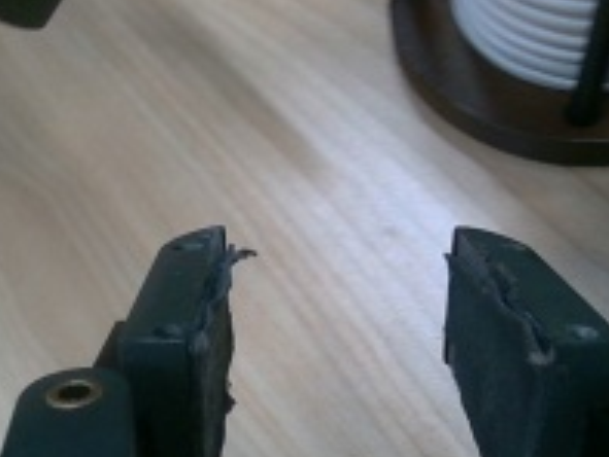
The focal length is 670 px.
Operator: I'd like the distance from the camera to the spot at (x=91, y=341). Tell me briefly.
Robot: About 17.8cm from the camera.
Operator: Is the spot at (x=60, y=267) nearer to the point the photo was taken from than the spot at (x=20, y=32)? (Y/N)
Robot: Y.
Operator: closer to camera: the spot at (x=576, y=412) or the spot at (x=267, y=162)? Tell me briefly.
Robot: Looks like the spot at (x=576, y=412).
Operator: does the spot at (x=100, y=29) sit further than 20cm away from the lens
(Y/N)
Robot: Y.
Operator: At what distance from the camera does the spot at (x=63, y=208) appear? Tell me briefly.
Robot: Close to 20.2cm.
